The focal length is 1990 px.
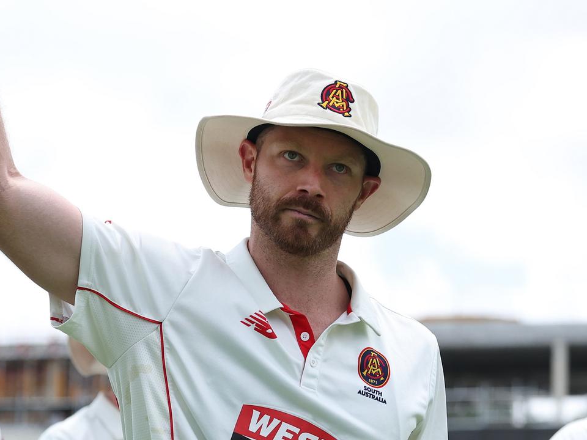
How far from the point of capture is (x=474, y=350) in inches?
2496

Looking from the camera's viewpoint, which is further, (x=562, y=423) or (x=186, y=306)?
(x=562, y=423)

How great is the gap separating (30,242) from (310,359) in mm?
1046

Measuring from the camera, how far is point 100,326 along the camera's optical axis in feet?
17.1

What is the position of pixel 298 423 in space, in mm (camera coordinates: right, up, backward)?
(14, -549, -5345)

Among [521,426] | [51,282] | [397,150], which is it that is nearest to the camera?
[51,282]

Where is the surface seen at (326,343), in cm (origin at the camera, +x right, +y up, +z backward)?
(10, -36, -574)

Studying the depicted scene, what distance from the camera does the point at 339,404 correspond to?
18.2 feet

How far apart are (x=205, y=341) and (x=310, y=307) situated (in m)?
0.64

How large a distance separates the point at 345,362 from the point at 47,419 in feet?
228

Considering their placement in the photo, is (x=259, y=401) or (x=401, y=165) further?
(x=401, y=165)

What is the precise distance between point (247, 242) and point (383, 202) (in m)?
0.93

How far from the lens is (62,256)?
5.02m

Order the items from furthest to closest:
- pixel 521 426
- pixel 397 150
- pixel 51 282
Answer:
pixel 521 426, pixel 397 150, pixel 51 282

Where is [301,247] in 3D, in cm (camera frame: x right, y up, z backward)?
(2, -8, -584)

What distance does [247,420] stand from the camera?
17.3 feet

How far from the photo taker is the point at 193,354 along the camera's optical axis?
5.36 meters

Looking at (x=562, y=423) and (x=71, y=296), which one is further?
(x=562, y=423)

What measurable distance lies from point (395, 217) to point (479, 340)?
55.2 m

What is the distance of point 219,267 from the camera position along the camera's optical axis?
19.0 ft

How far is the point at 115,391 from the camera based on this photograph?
5524mm

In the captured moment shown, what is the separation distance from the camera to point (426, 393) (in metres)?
6.09

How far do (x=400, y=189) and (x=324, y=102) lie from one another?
2.86 feet
